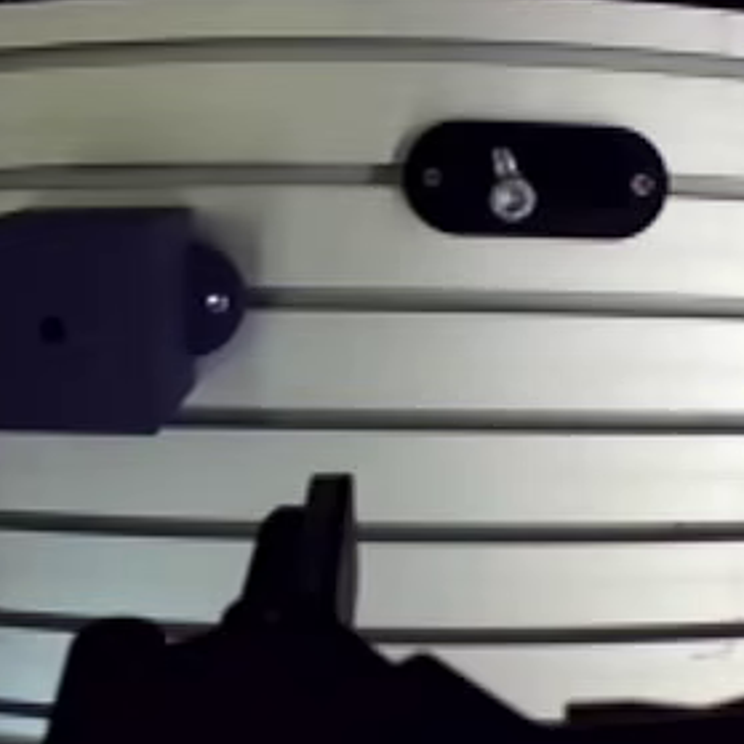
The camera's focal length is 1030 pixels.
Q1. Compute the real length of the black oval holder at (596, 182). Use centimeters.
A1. About 10.6 cm

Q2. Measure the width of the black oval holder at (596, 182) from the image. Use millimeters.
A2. About 45 mm

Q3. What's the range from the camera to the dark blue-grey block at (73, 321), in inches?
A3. About 13.3 in

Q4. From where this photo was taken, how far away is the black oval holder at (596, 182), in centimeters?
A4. About 38.9 cm

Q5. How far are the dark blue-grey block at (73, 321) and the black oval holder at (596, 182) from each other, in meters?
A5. About 0.202 m

